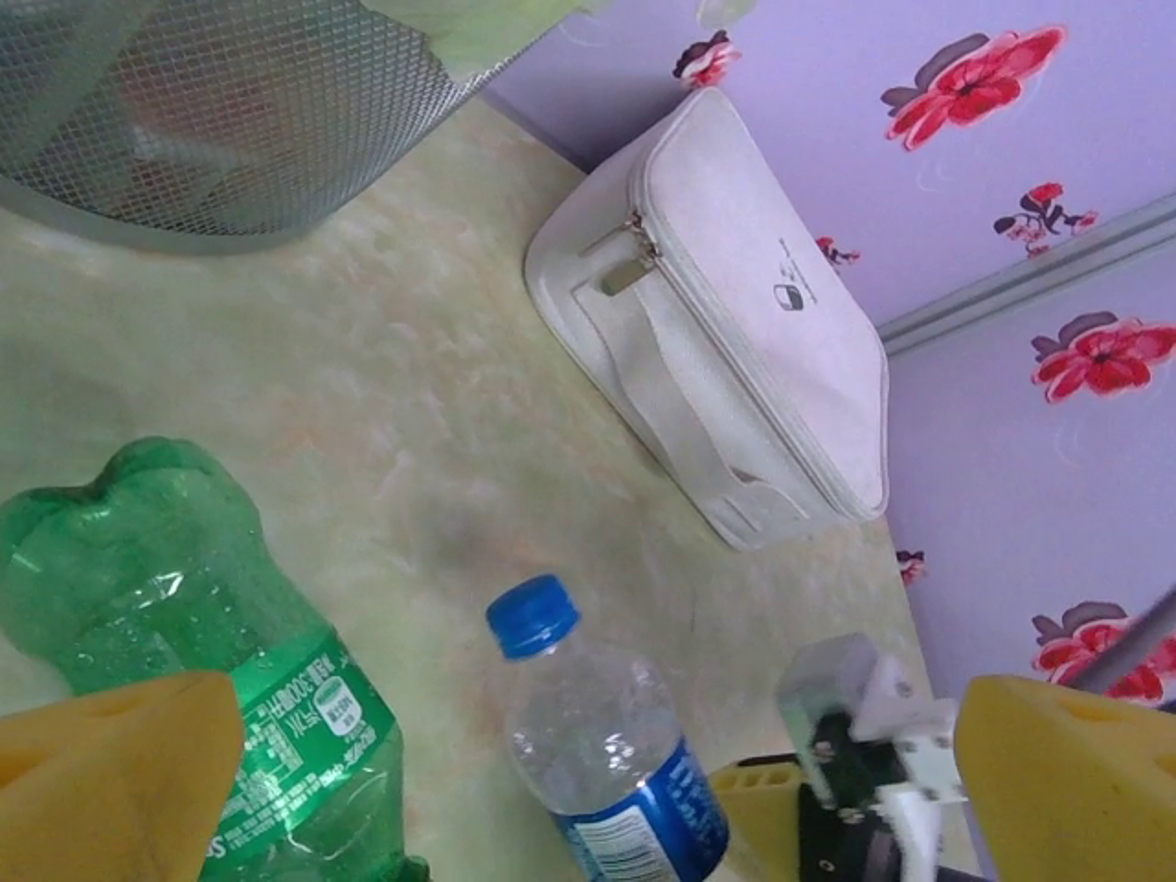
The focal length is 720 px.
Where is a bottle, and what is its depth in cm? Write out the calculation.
Pixel: (601, 754)
Endpoints: (521, 772), (672, 705)
Apparent size = √((672 − 521)² + (772 − 705)²) = 165 px
Physical size ≈ 5.8 cm
Distance from the camera = focal length × physical size / apparent size = 720 × 5.8 / 165 = 25.3 cm
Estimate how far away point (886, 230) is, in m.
0.657
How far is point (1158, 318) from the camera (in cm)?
65.9
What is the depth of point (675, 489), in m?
0.449
